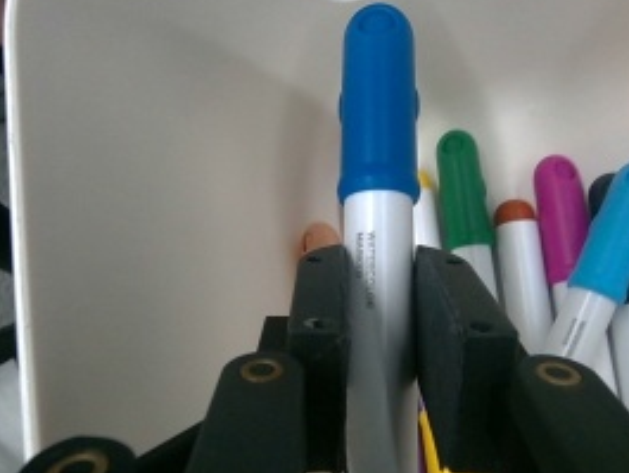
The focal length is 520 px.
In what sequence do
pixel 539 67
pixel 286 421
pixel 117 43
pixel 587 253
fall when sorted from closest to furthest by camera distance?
pixel 286 421, pixel 117 43, pixel 587 253, pixel 539 67

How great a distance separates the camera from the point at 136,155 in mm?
107

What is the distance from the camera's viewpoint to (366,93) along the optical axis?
111 mm

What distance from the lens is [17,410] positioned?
1.099ft

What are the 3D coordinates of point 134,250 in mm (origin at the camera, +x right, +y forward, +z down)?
(-34, 98, 3)

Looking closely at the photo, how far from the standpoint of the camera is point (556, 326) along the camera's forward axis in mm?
158

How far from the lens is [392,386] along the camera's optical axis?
0.091 m

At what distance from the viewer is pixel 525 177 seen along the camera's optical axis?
18.9 cm

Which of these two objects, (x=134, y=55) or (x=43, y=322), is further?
(x=134, y=55)

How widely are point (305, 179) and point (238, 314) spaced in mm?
71

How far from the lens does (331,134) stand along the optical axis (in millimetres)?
192

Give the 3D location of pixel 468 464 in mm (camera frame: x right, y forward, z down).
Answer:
(23, 76, 34)

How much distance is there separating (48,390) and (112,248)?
2.9cm

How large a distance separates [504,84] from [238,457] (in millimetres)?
171

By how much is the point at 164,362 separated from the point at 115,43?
0.213ft

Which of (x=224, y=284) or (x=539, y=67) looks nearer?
(x=224, y=284)

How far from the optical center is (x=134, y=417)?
83 mm

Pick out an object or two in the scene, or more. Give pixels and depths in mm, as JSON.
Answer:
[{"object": "blue-capped marker", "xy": [376, 217], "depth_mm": 100}]
